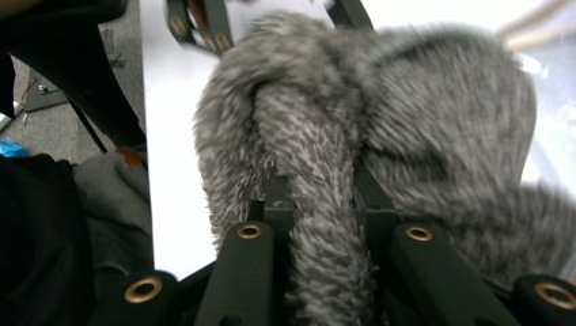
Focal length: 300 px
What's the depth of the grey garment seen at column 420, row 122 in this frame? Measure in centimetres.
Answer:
The depth is 9.5 centimeters.
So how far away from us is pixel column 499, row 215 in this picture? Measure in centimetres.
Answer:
8.8 centimeters, roughly.
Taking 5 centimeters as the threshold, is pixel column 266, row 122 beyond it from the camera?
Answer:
Yes
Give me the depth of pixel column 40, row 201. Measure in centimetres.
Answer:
26.5 centimeters, roughly.
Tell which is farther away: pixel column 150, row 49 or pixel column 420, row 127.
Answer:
It would be pixel column 150, row 49.
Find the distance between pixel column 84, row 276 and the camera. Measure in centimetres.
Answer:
24.9 centimeters from the camera.
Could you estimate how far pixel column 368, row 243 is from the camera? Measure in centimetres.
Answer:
Close to 7.6 centimeters.
